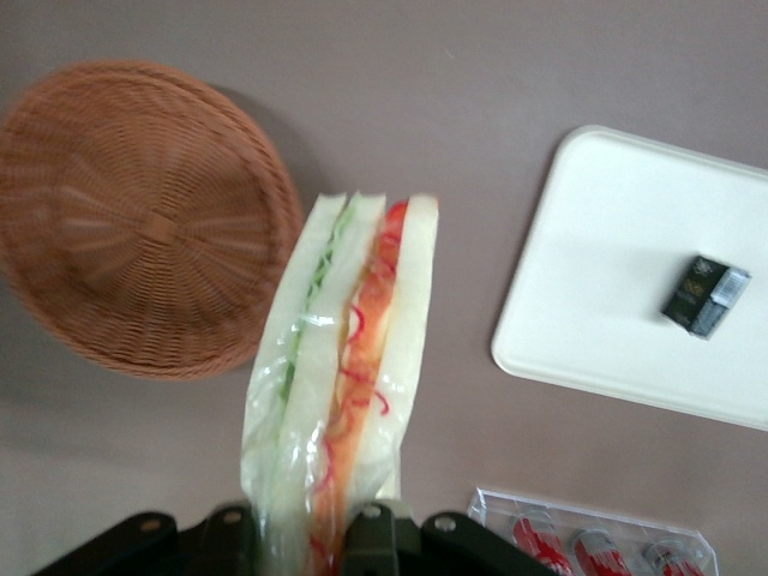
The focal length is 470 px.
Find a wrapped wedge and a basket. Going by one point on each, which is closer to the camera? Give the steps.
Wrapped wedge: pixel (342, 384), depth ≈ 12.1 cm
Basket: pixel (133, 221), depth ≈ 45.7 cm
Depths: 12.1 < 45.7
Closer: wrapped wedge
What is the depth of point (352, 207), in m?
0.164
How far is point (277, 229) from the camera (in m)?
0.446
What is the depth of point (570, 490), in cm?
57.9
